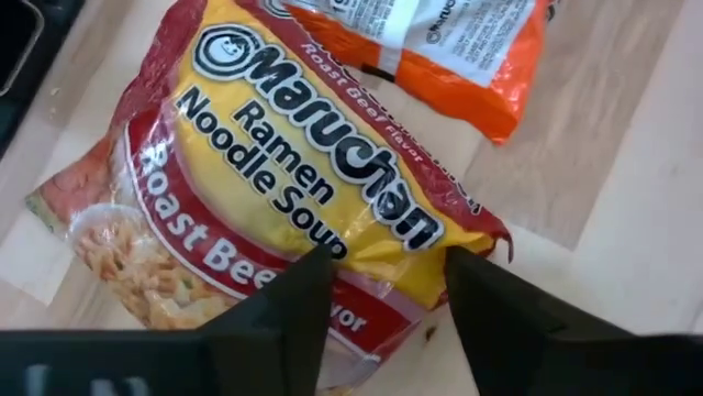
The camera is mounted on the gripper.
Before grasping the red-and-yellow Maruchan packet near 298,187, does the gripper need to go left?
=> Yep
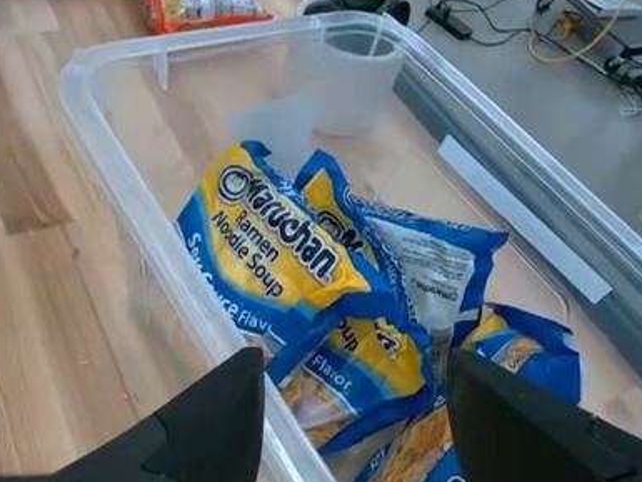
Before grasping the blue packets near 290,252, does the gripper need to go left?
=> Yep
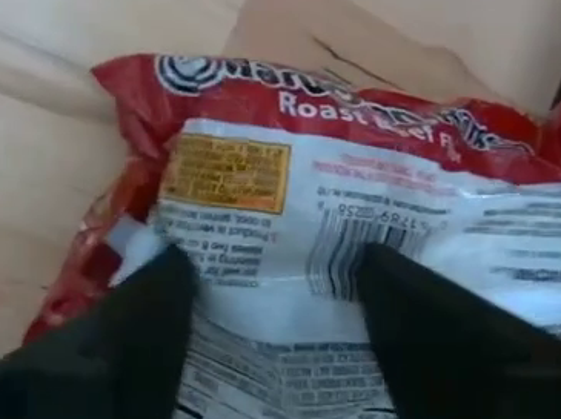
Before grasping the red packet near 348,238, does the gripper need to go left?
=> Nope
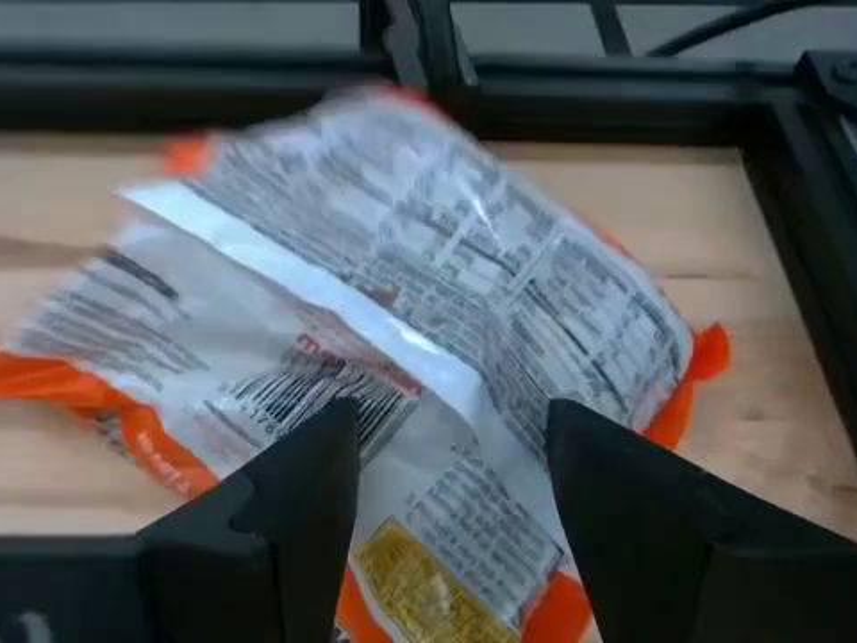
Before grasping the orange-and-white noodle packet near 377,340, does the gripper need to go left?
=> Yep
